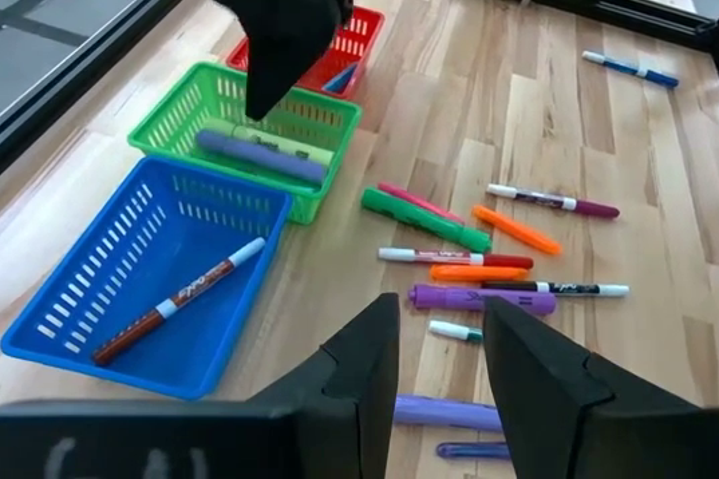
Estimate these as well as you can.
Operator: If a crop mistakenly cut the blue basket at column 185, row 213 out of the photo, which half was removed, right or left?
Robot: left
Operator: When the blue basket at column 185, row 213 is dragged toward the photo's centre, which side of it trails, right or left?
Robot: left
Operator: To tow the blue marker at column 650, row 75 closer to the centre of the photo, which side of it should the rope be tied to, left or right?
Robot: left
